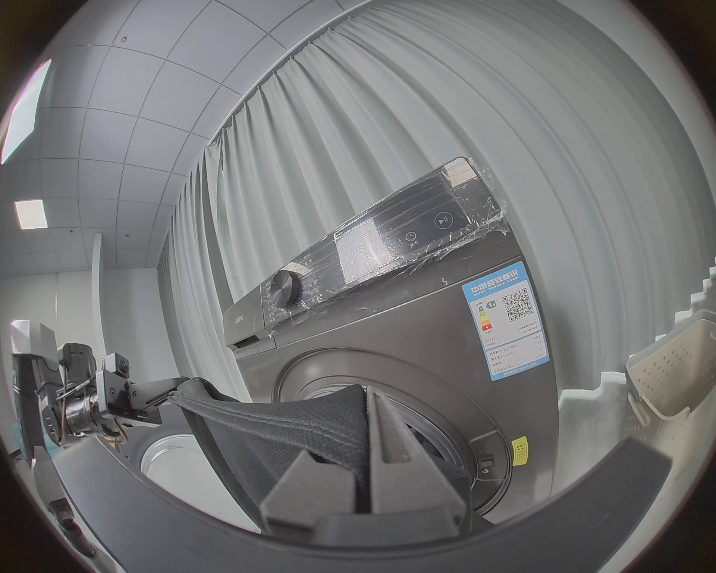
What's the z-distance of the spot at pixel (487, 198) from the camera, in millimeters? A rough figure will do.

155mm

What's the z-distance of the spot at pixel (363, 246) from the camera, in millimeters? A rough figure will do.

227mm

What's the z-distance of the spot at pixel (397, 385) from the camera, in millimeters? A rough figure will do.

231mm

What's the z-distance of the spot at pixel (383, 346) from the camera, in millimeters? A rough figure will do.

226mm

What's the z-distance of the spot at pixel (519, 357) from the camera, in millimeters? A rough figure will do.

155mm

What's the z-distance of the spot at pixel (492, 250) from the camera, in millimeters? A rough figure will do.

164mm

